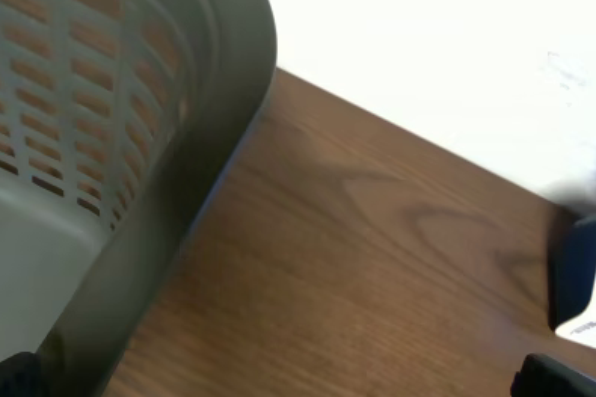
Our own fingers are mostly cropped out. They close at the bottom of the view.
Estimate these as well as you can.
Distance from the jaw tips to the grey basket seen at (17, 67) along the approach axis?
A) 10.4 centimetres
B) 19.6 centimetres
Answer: B
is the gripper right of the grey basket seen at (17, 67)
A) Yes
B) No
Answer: A
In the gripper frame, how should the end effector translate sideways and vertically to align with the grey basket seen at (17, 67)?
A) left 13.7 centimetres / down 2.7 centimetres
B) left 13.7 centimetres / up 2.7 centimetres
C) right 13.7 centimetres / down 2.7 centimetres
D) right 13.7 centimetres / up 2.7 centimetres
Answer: B
